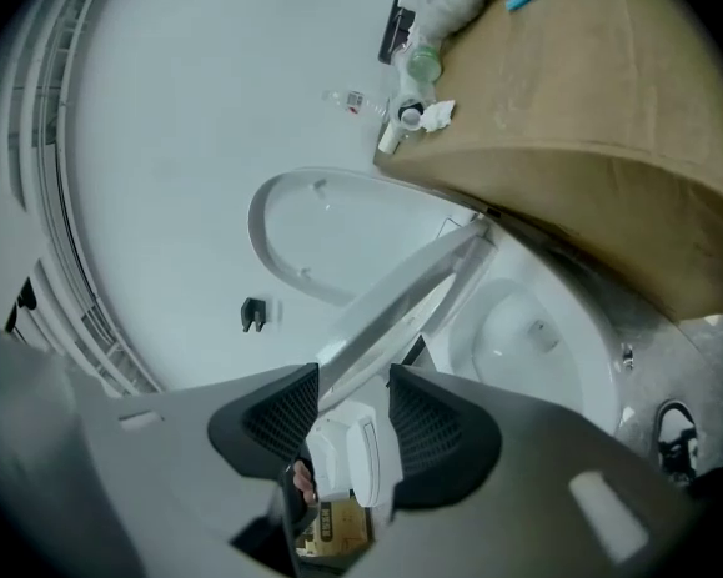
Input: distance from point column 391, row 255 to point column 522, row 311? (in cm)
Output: 37.8
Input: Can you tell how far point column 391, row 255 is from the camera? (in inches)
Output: 19.1
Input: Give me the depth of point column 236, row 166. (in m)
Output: 0.536
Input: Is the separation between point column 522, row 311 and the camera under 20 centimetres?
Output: No.
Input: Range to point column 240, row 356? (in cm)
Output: 117.4
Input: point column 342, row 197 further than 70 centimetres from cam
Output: No.
